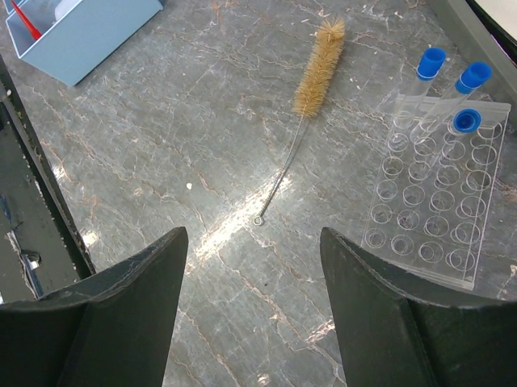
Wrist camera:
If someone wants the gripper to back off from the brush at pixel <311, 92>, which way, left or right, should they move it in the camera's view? left
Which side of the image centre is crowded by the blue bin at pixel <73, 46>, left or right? left
